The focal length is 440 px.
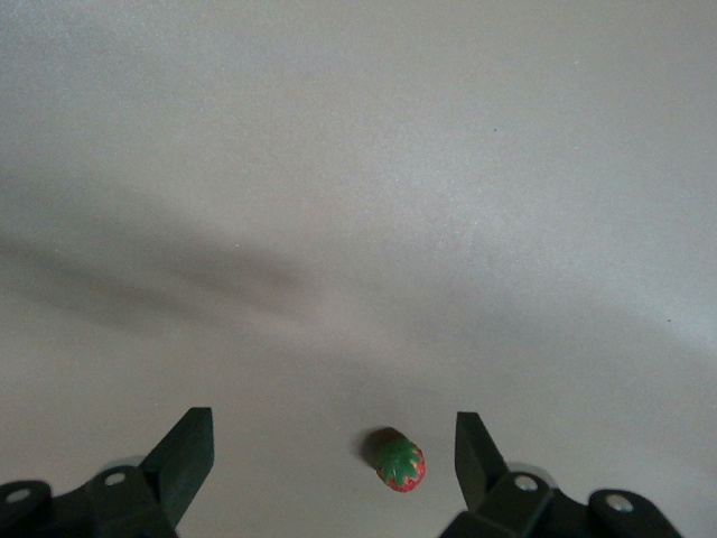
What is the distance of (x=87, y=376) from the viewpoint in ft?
0.741

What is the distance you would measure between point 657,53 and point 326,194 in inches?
8.01

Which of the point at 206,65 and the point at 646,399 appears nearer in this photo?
the point at 206,65

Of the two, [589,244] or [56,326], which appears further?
[589,244]

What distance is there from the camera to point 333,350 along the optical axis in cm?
25.4

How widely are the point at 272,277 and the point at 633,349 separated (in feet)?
0.844

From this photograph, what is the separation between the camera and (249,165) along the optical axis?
21.4 cm

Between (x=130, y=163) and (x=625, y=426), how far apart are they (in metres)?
0.375

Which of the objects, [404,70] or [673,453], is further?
[673,453]

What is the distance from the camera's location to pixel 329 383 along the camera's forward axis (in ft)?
0.854

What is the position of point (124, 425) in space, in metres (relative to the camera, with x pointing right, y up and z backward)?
(-0.131, -0.084, -0.238)

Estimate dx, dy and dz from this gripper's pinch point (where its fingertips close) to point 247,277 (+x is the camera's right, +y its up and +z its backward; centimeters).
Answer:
(-5.1, 6.0, -6.6)

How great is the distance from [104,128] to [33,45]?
3.9 centimetres

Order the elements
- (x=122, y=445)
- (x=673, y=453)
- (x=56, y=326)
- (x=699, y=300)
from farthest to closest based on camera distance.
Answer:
(x=673, y=453) > (x=699, y=300) > (x=122, y=445) > (x=56, y=326)

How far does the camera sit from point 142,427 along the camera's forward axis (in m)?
0.241

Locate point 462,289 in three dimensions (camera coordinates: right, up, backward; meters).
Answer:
(0.060, -0.010, -0.261)

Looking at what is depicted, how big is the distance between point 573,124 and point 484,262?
92 millimetres

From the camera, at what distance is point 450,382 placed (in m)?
0.280

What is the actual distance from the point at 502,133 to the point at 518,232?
0.058 m

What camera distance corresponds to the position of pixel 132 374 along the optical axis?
231mm

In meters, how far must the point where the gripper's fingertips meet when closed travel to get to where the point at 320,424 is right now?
0.108

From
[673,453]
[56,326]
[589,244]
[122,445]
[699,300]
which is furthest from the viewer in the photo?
[673,453]

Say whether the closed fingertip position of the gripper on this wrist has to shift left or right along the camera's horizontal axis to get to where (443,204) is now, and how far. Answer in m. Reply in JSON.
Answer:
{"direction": "right", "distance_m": 0.056}

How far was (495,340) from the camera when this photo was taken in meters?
0.278

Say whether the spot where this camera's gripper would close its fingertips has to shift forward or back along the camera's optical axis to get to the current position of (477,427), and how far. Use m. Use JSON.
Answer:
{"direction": "back", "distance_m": 0.027}

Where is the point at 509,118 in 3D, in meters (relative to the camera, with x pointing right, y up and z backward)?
(0.080, 0.085, -0.236)

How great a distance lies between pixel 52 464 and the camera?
0.235 m
